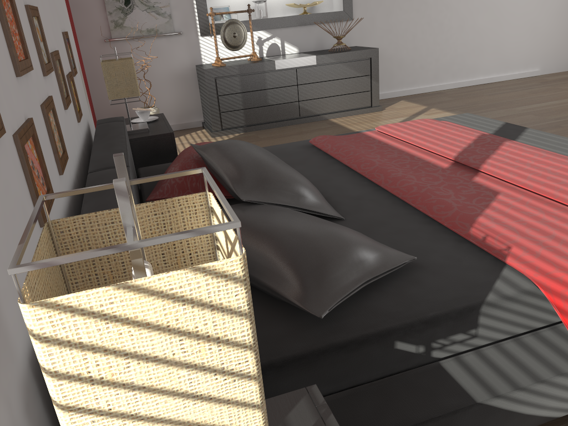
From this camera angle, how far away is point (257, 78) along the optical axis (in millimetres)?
4467

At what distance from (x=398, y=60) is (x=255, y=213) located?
177 inches

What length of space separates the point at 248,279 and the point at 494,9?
618cm

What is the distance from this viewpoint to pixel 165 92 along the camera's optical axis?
480 cm

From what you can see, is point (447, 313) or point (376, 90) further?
point (376, 90)

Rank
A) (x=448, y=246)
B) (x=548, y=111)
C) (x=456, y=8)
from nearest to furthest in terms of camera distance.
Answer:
1. (x=448, y=246)
2. (x=548, y=111)
3. (x=456, y=8)

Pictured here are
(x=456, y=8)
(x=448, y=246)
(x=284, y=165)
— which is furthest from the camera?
(x=456, y=8)

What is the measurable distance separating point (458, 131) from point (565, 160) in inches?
25.5

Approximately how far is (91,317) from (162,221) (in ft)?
0.63

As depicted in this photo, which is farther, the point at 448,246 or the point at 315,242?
the point at 448,246

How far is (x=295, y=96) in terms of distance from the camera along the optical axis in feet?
15.2

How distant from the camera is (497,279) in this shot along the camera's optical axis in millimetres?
1328

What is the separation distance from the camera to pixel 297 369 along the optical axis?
3.63 feet

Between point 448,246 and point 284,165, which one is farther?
point 284,165

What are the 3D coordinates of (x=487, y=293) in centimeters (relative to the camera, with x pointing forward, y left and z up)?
(127, -52, -21)

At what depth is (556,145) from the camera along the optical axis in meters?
2.38

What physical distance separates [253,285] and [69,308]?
0.99 metres

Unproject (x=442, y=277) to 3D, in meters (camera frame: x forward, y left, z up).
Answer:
(1.36, -0.44, -0.18)

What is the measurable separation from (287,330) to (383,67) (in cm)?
475

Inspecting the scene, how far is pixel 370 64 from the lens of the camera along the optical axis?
478cm

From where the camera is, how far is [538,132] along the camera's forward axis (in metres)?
2.62

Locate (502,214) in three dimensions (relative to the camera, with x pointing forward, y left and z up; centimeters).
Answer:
(163, -73, -1)

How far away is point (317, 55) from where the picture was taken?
15.0 feet
